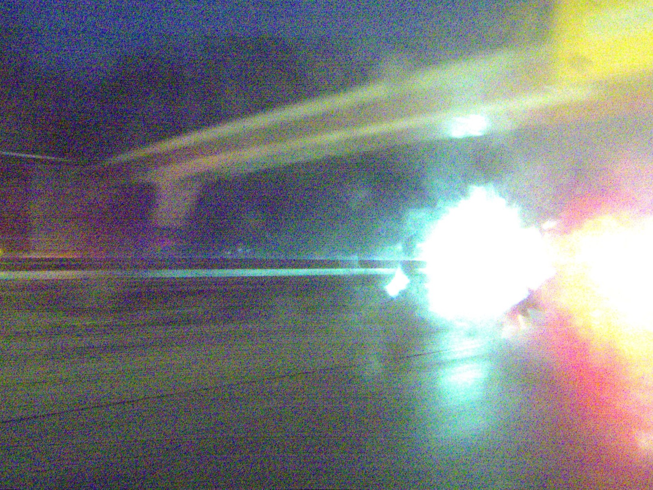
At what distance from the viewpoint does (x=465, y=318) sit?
29.3 ft

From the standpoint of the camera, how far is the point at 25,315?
7.41m

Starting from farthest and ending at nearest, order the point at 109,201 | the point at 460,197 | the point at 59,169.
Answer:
the point at 460,197, the point at 109,201, the point at 59,169

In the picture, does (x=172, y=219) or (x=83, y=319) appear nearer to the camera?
(x=83, y=319)

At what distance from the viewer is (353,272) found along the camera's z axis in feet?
38.9

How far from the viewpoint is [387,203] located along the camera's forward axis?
176 ft

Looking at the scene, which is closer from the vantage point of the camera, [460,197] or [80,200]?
[80,200]

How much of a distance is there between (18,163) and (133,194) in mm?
25494

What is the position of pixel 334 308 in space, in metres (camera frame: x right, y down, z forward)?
(0.22, 1.67, 10.96)

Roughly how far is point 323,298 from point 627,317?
23.8 ft

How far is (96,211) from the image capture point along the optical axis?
14.6 metres

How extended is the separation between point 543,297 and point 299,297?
8.44m

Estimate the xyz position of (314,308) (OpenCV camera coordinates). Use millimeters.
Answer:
(-317, 1592, 10423)

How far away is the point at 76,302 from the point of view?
322 inches

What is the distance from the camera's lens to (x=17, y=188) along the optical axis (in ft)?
43.8

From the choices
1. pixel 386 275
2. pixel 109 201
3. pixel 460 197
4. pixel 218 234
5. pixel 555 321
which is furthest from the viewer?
pixel 460 197

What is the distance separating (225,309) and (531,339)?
627 cm

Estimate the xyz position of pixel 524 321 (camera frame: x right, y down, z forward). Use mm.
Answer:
(4255, 1581, 8706)

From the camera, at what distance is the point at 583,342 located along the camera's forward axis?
22.3ft

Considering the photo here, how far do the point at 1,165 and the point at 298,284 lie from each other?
10775mm

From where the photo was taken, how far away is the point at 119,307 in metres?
8.38

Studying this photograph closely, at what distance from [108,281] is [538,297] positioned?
1247 cm

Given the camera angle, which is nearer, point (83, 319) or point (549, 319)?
point (83, 319)
